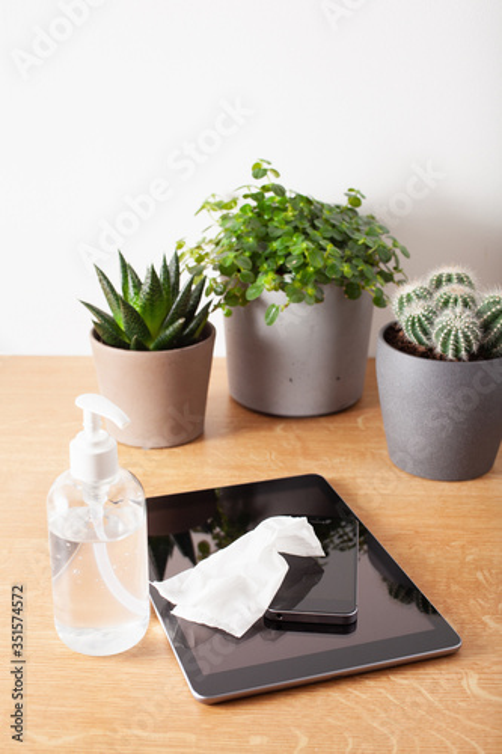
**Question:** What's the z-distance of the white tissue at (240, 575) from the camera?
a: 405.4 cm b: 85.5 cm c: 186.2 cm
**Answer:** b: 85.5 cm

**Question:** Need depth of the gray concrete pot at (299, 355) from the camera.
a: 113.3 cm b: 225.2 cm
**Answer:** a: 113.3 cm

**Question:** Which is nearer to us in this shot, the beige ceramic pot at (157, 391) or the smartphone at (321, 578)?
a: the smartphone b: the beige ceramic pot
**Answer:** a: the smartphone

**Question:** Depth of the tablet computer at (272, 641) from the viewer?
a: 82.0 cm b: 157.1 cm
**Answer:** a: 82.0 cm

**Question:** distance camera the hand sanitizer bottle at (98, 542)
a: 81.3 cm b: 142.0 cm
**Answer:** a: 81.3 cm

